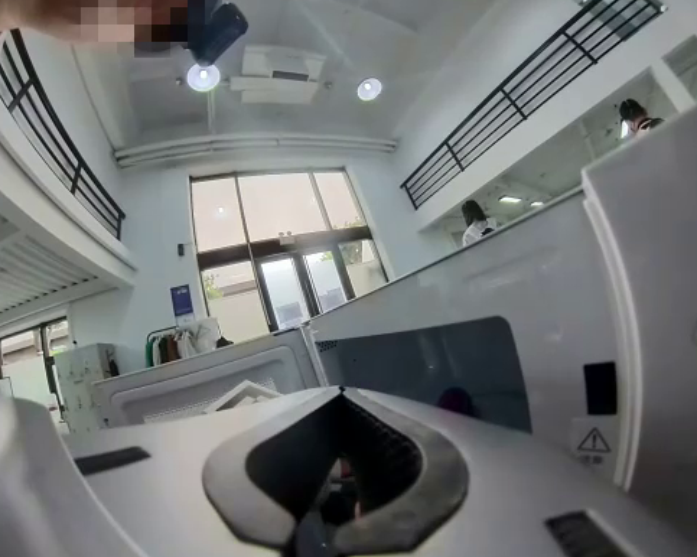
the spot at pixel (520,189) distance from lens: 432.8 cm.
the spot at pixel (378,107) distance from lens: 471.1 cm.
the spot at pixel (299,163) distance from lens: 483.8 cm.
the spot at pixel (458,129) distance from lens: 364.9 cm.
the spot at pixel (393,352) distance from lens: 38.0 cm.
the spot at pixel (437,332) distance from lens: 41.6 cm.
